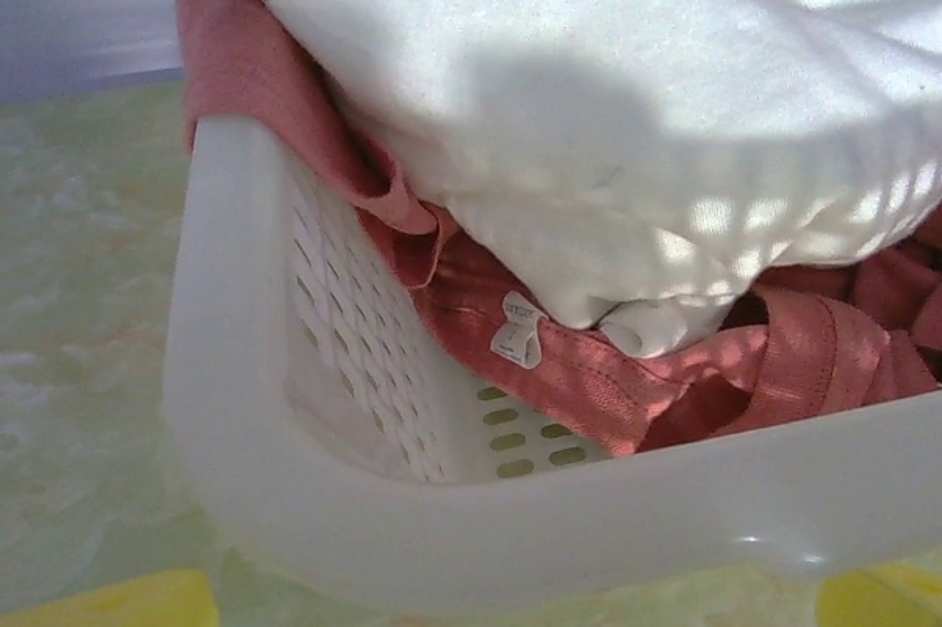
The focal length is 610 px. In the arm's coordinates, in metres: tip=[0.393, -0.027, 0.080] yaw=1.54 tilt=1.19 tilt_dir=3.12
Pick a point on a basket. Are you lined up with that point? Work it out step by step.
Basket: at (315, 496)
Spot straight below the gripper: (516, 592)
Error right in the image ≈ -0.022 m
Error up in the image ≈ -0.003 m
Image right, in the arm's axes = (cos(yaw), sin(yaw)) = (cos(1.54), sin(1.54)) = (0.031, 1.000)
Image up, in the arm's axes = (-sin(yaw), cos(yaw)) = (-1.000, 0.031)
Move = error right × image right + error up × image up = -0.022 × (0.031, 1.000) + (-0.003) × (-1.000, 0.031) = (0.002, -0.022) m
Goal = tip + move = (0.393, -0.027) + (0.002, -0.022) = (0.395, -0.049) m
Length of the move = √(0.002² + (-0.022)²) = 0.022 m
Lined up (within 0.02 m)? 0.022 ≥ 0.02, so no
